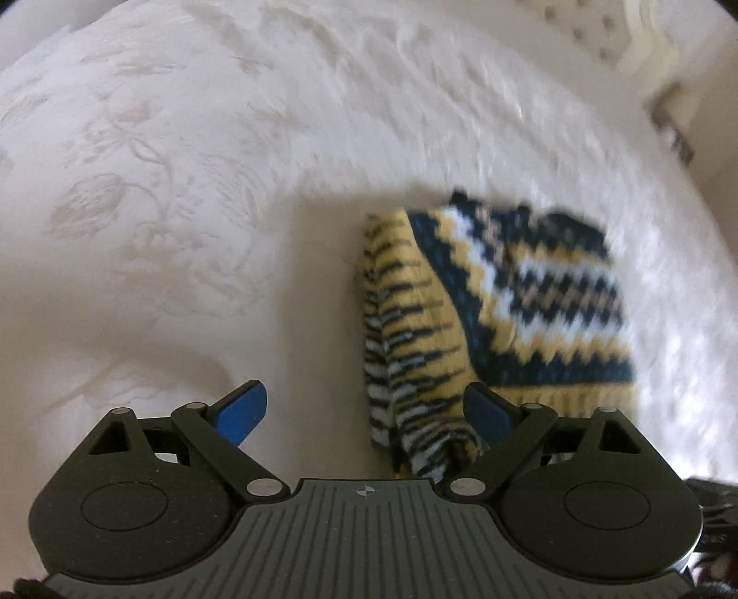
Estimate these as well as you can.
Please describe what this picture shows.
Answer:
A black gripper with blue-tipped fingers is positioned over a cream floral bedspread, on which lies a folded knitted item patterned in navy, yellow and white zigzags.
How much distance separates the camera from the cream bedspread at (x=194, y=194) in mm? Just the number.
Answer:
185
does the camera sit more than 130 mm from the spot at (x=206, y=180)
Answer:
yes
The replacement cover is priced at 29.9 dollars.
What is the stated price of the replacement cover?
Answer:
29.9 dollars
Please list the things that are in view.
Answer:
Bedspread, patterned knitted item, tufted headboard, black gripper with blue tips
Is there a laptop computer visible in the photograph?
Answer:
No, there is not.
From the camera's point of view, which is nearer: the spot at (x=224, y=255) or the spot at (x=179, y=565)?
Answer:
spot at (x=179, y=565)
